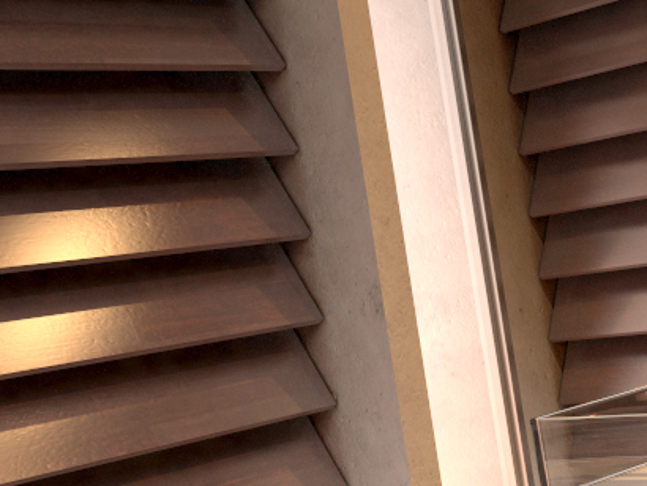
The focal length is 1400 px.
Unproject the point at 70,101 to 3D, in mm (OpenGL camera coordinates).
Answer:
(-504, 281, -2754)

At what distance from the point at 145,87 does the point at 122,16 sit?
0.52ft

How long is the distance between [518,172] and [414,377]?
1389 millimetres

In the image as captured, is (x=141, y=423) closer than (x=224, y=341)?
Yes

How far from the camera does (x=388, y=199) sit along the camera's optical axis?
304 cm

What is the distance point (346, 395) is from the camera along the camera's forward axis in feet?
10.1

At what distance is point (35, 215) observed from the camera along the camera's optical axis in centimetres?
264

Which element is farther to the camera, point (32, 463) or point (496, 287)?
point (496, 287)

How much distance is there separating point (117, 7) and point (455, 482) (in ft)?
5.68

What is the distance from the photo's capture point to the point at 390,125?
12.8 ft

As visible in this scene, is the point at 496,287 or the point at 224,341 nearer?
the point at 224,341

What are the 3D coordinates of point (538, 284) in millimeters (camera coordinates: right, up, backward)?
(647, -125, -4261)

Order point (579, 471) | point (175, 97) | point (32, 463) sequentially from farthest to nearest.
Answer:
point (175, 97) → point (32, 463) → point (579, 471)

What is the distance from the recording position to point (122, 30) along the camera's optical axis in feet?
9.31

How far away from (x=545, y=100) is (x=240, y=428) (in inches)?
71.8

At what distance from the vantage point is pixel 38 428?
8.44ft

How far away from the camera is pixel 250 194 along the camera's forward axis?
306 centimetres

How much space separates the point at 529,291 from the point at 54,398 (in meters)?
1.95

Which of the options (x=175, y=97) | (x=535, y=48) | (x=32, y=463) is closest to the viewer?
(x=32, y=463)

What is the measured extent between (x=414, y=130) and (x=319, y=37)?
38.4 inches

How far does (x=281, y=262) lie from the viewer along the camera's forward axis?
3.13 metres

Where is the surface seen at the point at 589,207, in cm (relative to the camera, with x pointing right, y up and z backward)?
(77, 10, -413)

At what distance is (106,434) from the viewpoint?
266cm
